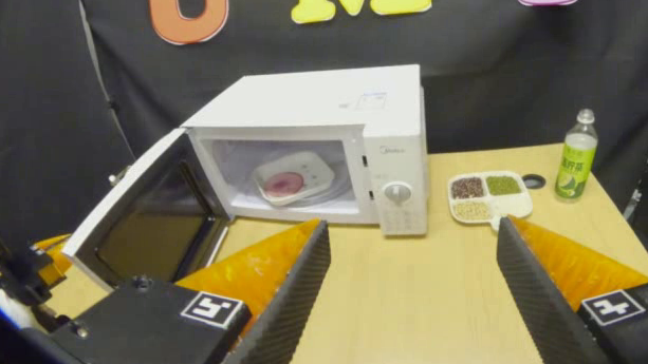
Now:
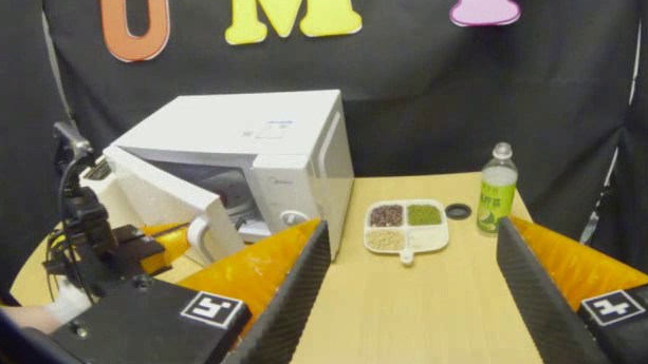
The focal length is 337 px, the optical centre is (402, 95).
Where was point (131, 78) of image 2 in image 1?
[182, 61]
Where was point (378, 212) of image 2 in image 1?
[459, 185]
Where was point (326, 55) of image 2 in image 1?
[394, 33]
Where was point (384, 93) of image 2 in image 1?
[453, 69]
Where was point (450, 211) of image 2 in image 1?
[526, 181]
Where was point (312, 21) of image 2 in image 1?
[382, 0]
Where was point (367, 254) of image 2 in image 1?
[456, 225]
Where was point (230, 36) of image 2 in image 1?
[297, 15]
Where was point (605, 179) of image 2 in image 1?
out of view
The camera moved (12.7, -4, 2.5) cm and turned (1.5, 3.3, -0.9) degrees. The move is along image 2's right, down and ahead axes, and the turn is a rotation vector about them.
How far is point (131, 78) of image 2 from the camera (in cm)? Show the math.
Match in image 1: (182, 61)
Lens distortion: too large to triangulate
Estimated depth ≈ 75.5 cm
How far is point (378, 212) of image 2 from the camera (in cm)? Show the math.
Match in image 1: (459, 185)
Lens distortion: too large to triangulate
Estimated depth ≈ 66.0 cm
